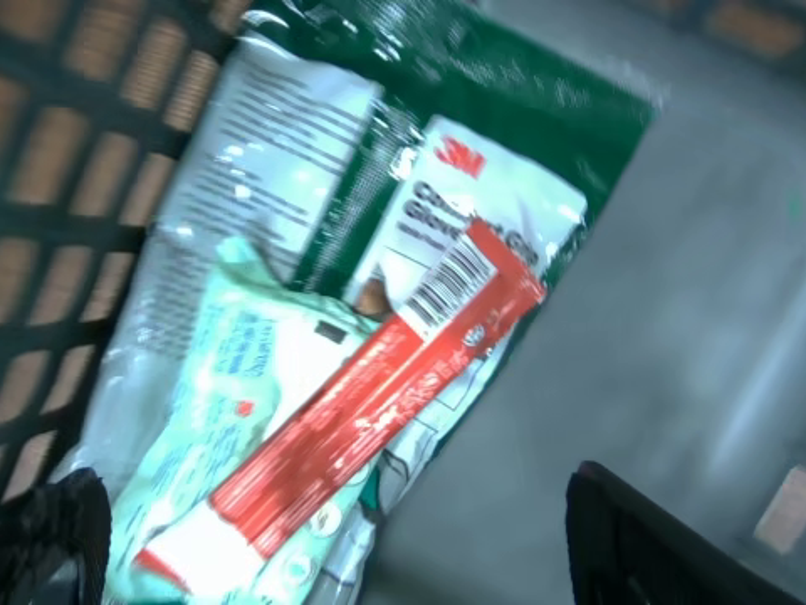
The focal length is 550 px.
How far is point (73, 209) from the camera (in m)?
0.18
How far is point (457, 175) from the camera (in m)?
0.18
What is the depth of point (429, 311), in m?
0.17
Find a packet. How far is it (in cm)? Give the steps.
Position in the image: (481, 291)
Edges: (316, 395), (373, 454)
Size in pixels = sqrt((373 - 316)**2 + (454 - 395)**2) = 82 px
True size ~ 2.7 cm
Distance from the camera = focal length * true size / size in pixels = 550 * 2.7 / 82 = 18.1 cm
